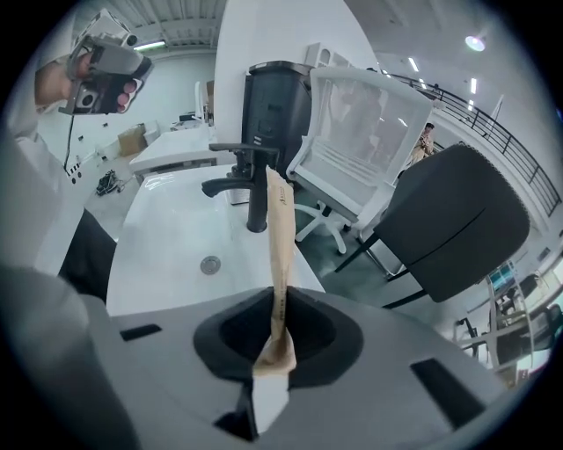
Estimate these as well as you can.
the spot at (367, 115) camera depth (meters) = 0.31
estimated depth of the spot at (187, 190) (meters) = 0.40
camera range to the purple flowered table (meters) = not found
less depth (the spot at (353, 264) vs the drain) = drain
